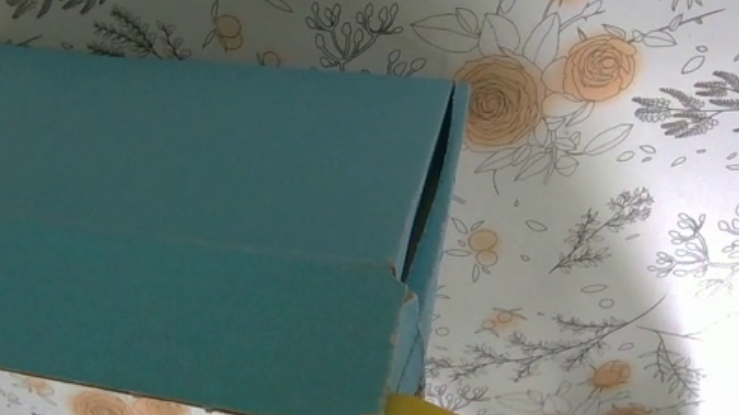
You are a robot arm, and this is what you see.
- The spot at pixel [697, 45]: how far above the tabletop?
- 0.0 centimetres
